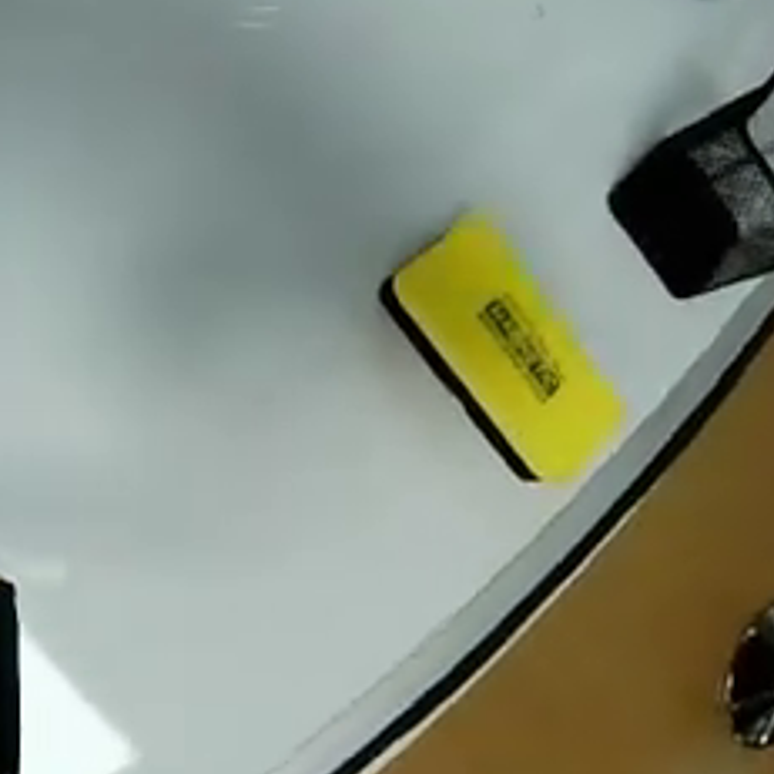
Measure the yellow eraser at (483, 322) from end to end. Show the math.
Real span ≈ 10.9 cm
Endpoints: (425, 248), (588, 457)
Span in pixels = √((588 − 425)² + (457 − 248)²) = 265 px
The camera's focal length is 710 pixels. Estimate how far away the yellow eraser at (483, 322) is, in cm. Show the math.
Distance from the camera = focal length × real span / span in pixels = 710 × 10.9 / 265 = 29.2 cm
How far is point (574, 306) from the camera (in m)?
0.326
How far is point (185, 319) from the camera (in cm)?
25.6
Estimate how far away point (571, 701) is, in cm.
110.1
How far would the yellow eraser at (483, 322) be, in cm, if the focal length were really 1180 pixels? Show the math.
Distance from the camera = focal length × real span / span in pixels = 1180 × 10.9 / 265 = 48.5 cm
